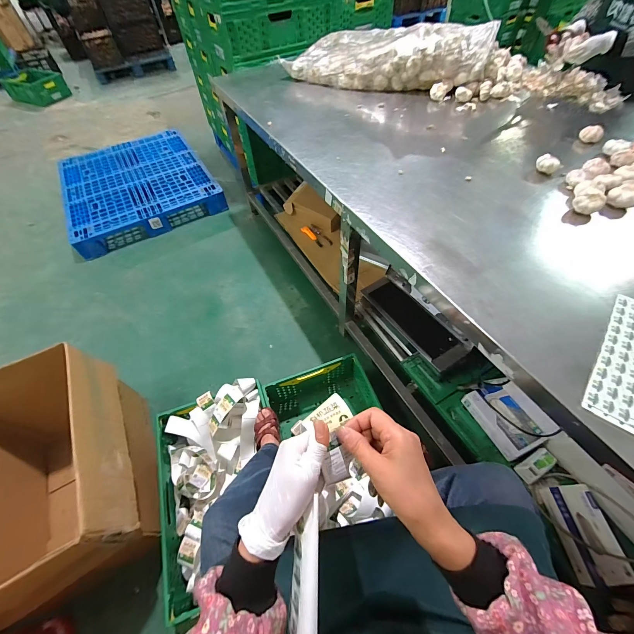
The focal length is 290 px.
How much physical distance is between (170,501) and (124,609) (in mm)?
334

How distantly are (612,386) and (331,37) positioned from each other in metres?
1.664

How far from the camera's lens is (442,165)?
34.72 inches

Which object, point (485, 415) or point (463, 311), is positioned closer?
point (463, 311)

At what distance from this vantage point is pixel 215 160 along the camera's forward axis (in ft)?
8.026

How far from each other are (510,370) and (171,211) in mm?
2085

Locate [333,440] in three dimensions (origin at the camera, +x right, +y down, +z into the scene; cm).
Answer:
(1.8, 14.0, 33.5)

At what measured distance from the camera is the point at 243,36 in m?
1.417

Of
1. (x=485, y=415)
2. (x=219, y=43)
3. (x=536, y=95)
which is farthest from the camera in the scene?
(x=219, y=43)

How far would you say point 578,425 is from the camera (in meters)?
0.466

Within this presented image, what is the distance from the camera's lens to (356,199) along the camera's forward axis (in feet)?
2.742

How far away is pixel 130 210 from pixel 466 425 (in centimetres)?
215.8

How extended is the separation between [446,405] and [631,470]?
0.634 m

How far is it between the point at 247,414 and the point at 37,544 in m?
0.825

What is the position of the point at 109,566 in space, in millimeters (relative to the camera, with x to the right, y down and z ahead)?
(-685, 824, 975)

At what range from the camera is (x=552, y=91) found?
1.171 m

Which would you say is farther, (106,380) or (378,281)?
(378,281)

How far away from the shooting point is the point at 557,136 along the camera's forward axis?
1.142 metres

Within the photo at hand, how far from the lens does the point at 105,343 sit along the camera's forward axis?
55.86 inches

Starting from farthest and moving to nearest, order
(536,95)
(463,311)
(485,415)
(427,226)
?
(536,95) > (485,415) > (427,226) > (463,311)

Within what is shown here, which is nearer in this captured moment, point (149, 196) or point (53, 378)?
point (53, 378)

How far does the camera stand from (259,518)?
287 millimetres

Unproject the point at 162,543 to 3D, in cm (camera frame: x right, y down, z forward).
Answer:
(-45.8, 67.2, 87.5)
